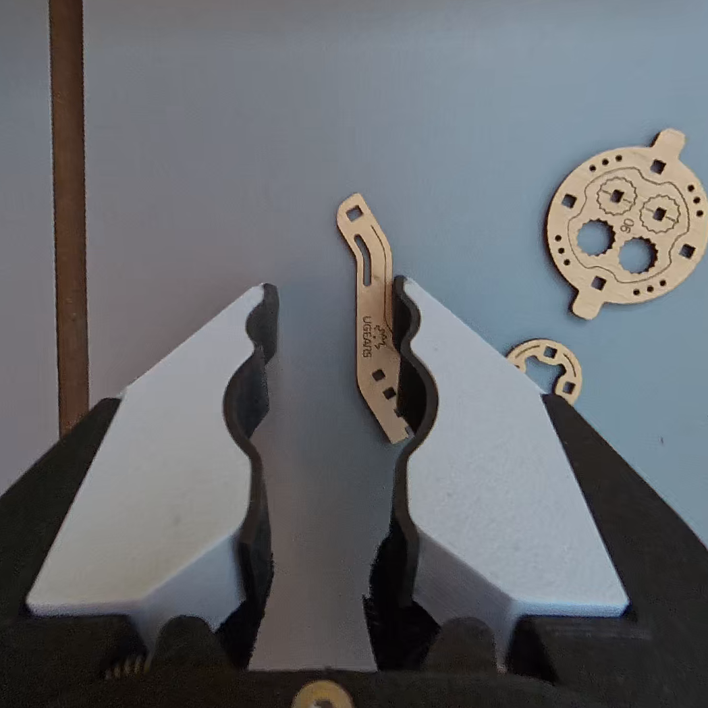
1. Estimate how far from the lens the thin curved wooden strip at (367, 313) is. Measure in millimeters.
155 mm.
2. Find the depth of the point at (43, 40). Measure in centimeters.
16.4 cm.
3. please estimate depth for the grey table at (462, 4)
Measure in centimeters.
14.5 cm.
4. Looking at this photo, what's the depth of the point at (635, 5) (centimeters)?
14.1 cm.
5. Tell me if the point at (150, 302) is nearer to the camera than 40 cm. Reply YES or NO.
YES.
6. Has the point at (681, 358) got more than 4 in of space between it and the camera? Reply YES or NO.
YES.
